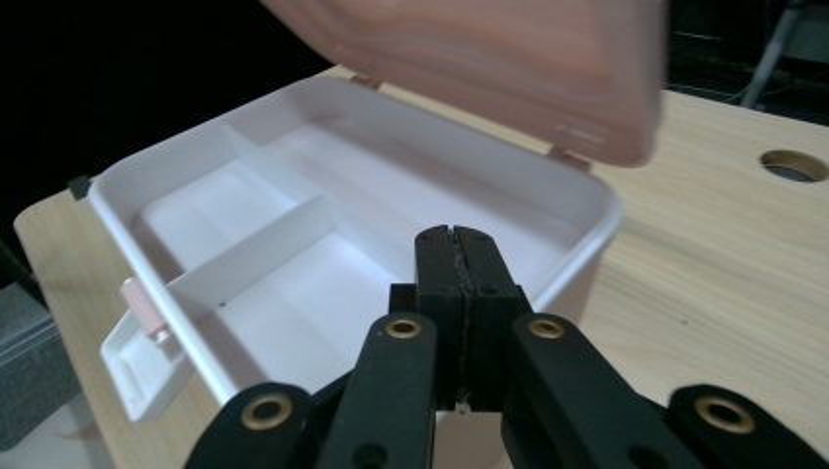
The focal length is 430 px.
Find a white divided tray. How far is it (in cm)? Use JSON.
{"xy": [284, 288], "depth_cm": 18.4}
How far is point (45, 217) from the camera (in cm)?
41.9
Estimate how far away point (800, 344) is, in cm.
25.3
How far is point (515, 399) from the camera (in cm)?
7.3
